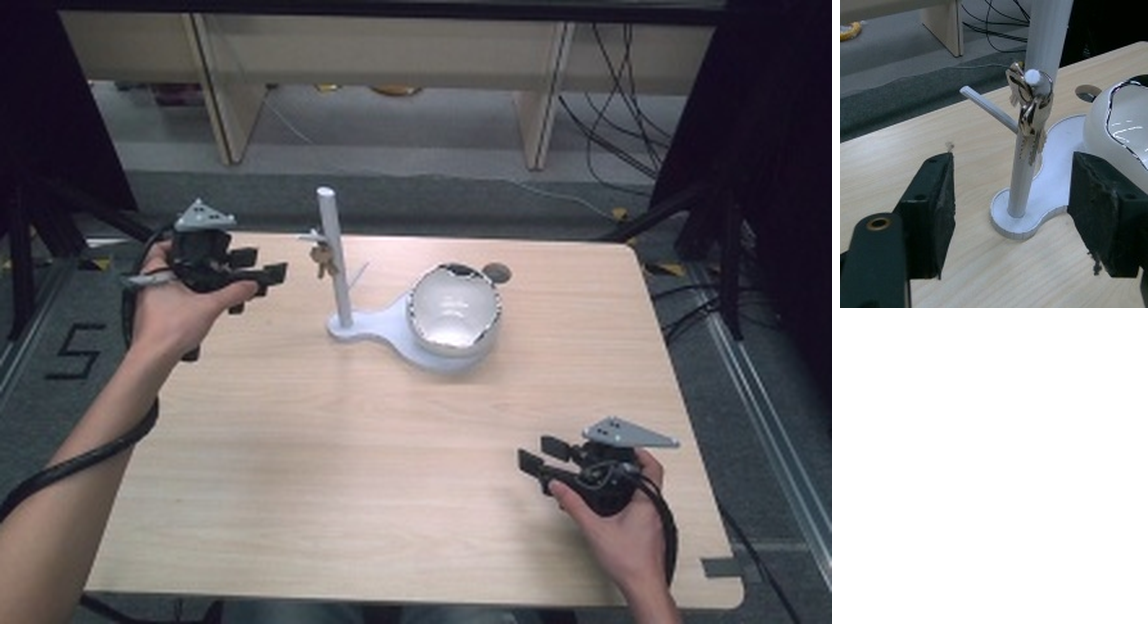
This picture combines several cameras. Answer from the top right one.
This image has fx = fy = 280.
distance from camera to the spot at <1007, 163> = 14.4 in
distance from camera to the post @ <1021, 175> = 9.8 in
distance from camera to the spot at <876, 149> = 14.8 in
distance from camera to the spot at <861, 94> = 53.8 in
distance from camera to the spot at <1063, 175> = 13.2 in
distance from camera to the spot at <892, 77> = 57.5 in
